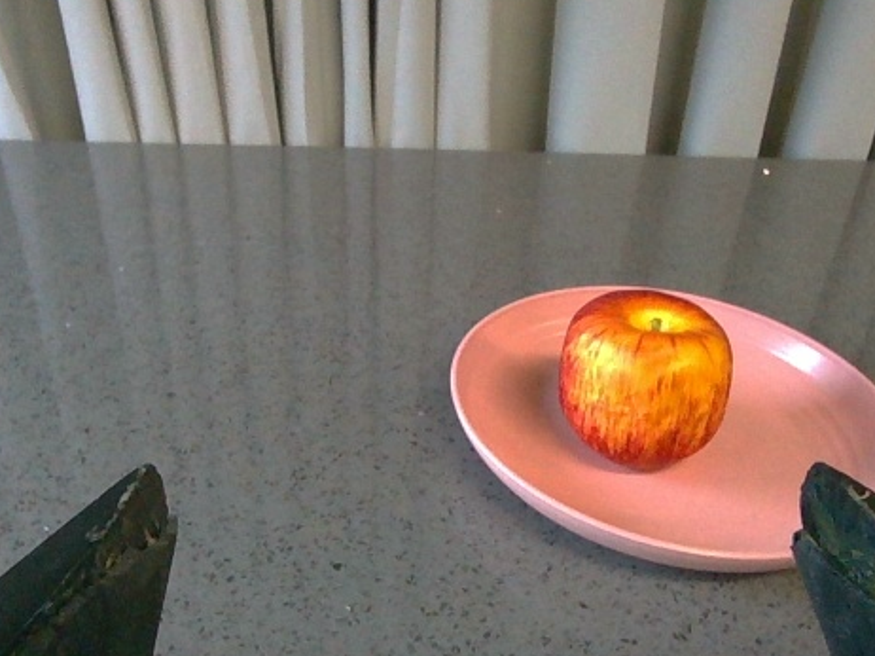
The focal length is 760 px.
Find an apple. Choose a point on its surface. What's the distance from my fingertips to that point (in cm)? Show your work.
Where the fingertips would meet: at (469, 475), depth ≈ 10.2 cm
Apple: at (646, 376), depth ≈ 29.0 cm
Forward = object depth - fingertip depth = 29.0 - 10.2 = 18.8 cm
Right of the fingertips ≈ 8.5 cm
Down from the fingertips ≈ 0.2 cm
Total distance = √(forward² + right² + down²) = √(18.8² + 8.5² + 0.2²) = 20.6 cm
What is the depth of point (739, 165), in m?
0.715
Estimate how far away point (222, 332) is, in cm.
43.4
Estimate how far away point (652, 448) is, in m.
0.302
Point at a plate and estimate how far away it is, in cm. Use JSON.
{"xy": [802, 419], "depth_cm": 35.4}
